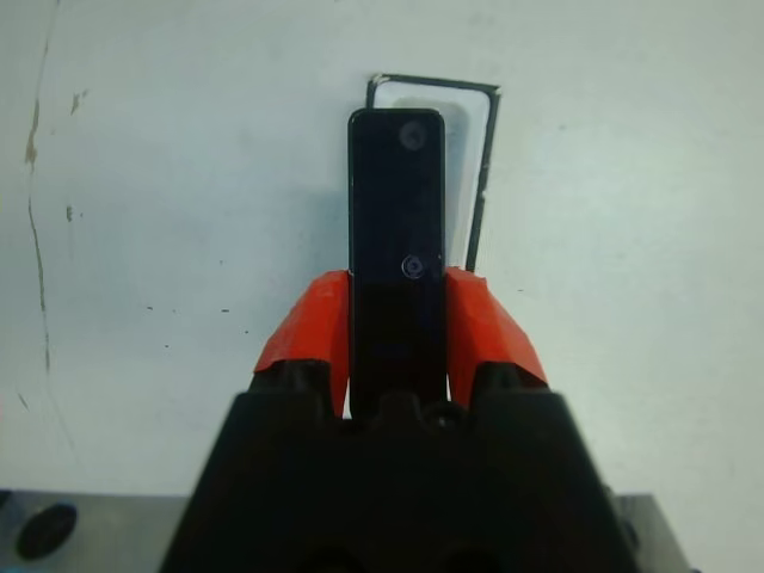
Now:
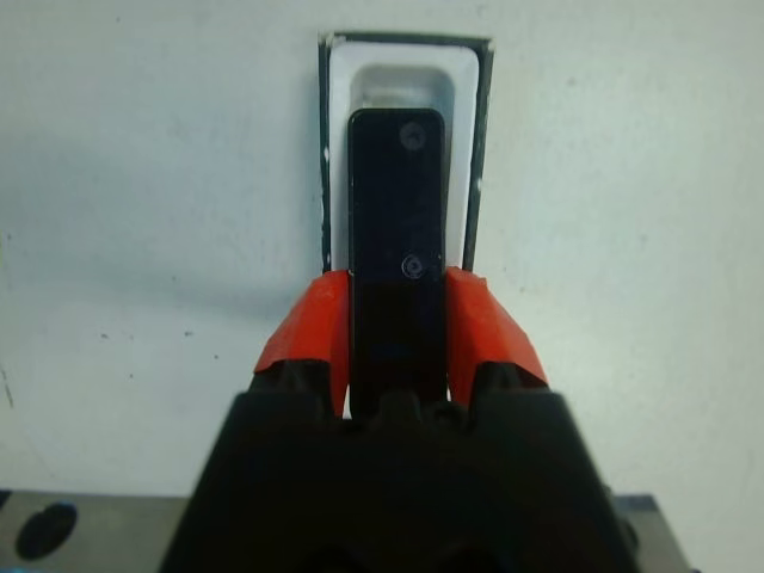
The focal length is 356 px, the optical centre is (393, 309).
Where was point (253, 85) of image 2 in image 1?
[307, 112]
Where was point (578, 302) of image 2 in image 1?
[569, 308]
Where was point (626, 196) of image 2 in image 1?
[609, 218]
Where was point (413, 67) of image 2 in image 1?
[438, 103]
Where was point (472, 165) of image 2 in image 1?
[478, 184]
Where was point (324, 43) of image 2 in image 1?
[372, 81]
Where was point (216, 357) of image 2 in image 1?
[244, 338]
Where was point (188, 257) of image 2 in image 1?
[233, 247]
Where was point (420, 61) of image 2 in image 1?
[444, 99]
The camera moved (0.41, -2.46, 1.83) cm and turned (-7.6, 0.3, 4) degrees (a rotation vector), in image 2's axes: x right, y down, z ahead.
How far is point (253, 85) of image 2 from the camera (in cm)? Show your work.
Match in image 1: (307, 112)
Lens distortion: small
With the camera's turn undone = (307, 112) rotated by (7.6, -0.3, -4) degrees = (281, 52)
Disparity in y = 52 - 85 = -33 px
Pixels from centre = 52 - 309 = -257 px
Depth = (focal length × move down - pixels from centre × move ahead) / disparity = (356 × (-2.46) - (-257) × 1.83) / (-33) = (-875.76 - (-470.31)) / (-33) = -405.45 / (-33) = 12.3 cm
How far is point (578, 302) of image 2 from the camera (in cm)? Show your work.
Match in image 1: (569, 308)
Lens distortion: small
With the camera's turn undone = (569, 308) rotated by (7.6, -0.3, -4) degrees = (567, 248)
Disparity in y = 248 - 302 = -54 px
Pixels from centre = 248 - 309 = -61 px
Depth = (focal length × move down - pixels from centre × move ahead) / disparity = (356 × (-2.46) - (-61) × 1.83) / (-54) = (-875.76 - (-111.63)) / (-54) = -764.13 / (-54) = 14.2 cm
